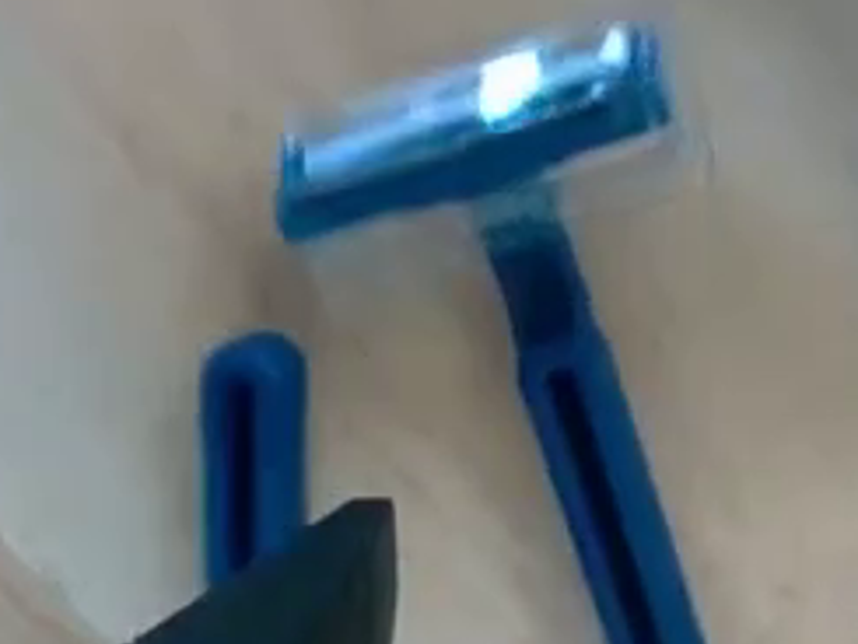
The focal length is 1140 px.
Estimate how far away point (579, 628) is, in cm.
13.5
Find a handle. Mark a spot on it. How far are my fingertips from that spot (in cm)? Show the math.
Where the fingertips would meet: pixel (672, 568), depth ≈ 10.9 cm
Handle: pixel (250, 453), depth ≈ 12.4 cm
Ahead = object depth − fingertip depth = 12.4 − 10.9 = 1.5 cm
Right of the fingertips ≈ -4.4 cm
Down from the fingertips ≈ -1.0 cm
Straight-line distance = √(ahead² + right² + down²) = √(1.5² + (-4.4)² + (-1.0)²) = 4.8 cm
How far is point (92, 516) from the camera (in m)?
0.13
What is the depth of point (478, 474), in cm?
12.9
